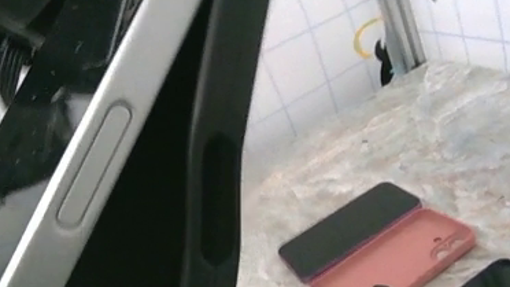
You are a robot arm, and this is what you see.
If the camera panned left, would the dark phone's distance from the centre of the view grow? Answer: yes
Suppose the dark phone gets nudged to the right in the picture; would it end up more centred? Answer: no
